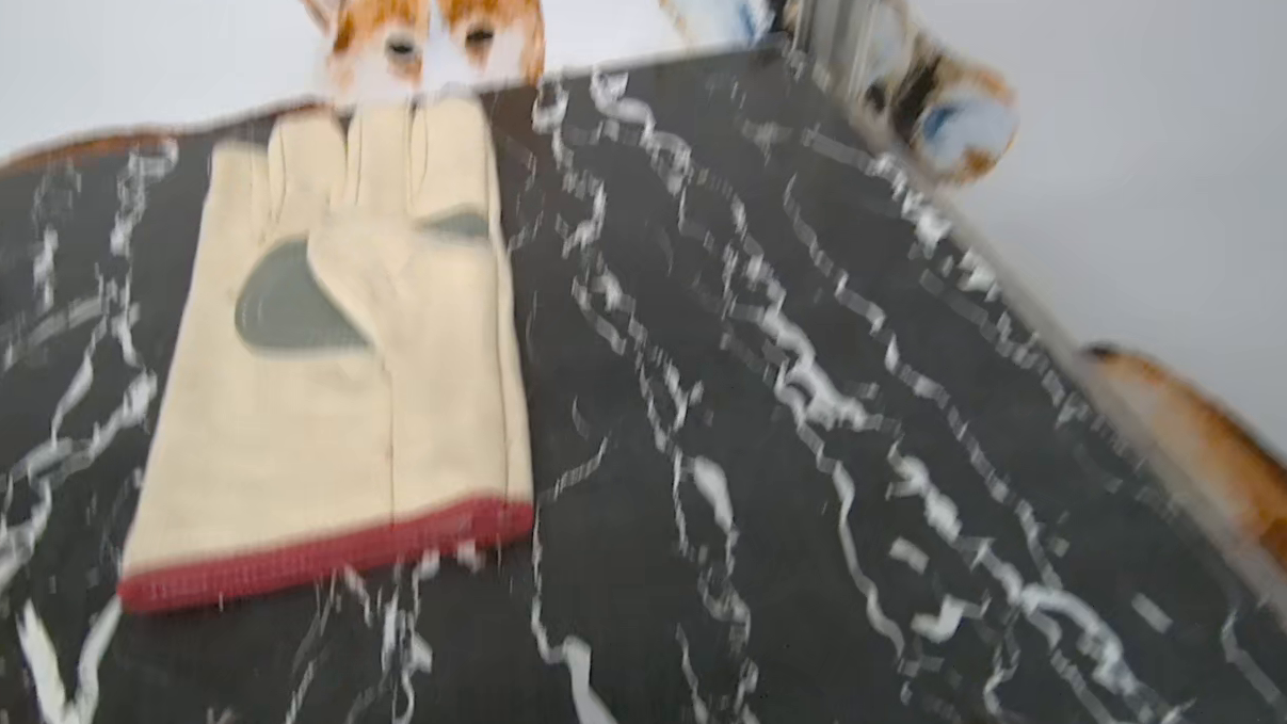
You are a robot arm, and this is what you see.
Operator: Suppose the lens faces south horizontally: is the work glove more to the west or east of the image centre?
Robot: east
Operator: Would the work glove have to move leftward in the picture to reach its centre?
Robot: no
